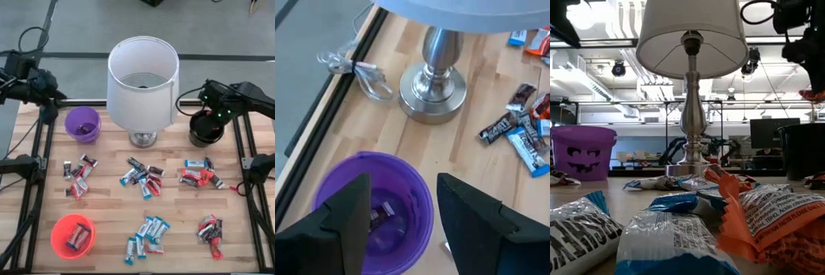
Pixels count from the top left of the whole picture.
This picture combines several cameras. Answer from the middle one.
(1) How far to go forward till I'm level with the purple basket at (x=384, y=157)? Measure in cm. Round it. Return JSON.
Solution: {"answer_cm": 20}
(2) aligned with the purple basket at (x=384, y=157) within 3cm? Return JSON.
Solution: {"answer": false}
